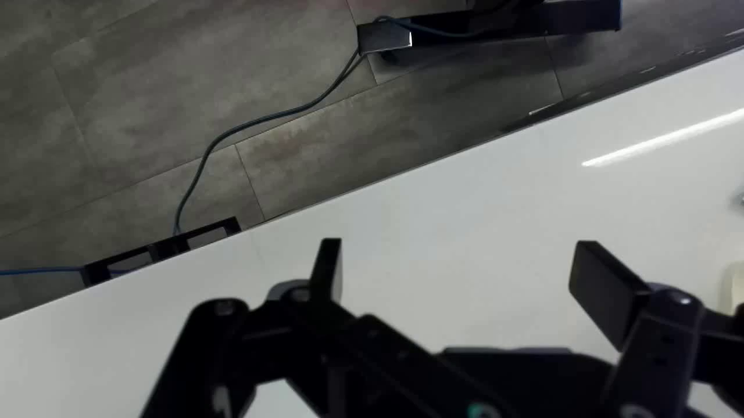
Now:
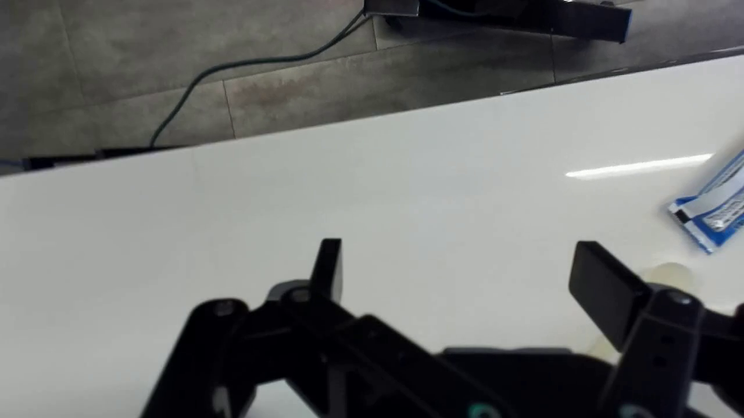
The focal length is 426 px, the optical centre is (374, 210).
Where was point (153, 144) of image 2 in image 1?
[179, 219]
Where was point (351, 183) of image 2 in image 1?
[413, 232]
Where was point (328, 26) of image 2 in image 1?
[325, 72]
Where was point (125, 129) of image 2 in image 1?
[149, 209]
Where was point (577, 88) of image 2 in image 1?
[621, 98]
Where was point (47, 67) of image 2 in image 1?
[67, 165]
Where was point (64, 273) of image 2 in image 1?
[145, 373]
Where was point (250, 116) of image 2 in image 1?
[267, 173]
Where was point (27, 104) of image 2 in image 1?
[54, 204]
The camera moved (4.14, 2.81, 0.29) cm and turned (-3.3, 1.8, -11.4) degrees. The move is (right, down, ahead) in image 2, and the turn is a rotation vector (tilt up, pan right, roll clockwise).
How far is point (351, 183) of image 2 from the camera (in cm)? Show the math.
In image 1: (413, 232)
Lens distortion: small
Corrected for the turn = (413, 232) rotated by (3.3, -1.8, 11.4) degrees = (397, 214)
Disparity in x = 397 - 351 = 46 px
Pixels from centre = 397 - 374 = 23 px
Depth = (focal length · move right - pixels from centre · move ahead) / disparity = (426 · 4.14 - 23 · 0.29) / 46 = (1763.64 - 6.67) / 46 = 1756.97 / 46 = 38.2 cm
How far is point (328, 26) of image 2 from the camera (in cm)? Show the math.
In image 1: (325, 72)
Lens distortion: small
Corrected for the turn = (325, 72) rotated by (3.3, -1.8, 11.4) degrees = (342, 35)
Disparity in x = 342 - 328 = 14 px
Pixels from centre = 342 - 374 = -32 px
Depth = (focal length · move right - pixels from centre · move ahead) / disparity = (426 · 4.14 - (-32) · 0.29) / 14 = (1763.64 - (-9.28)) / 14 = 1772.92 / 14 = 126.6 cm
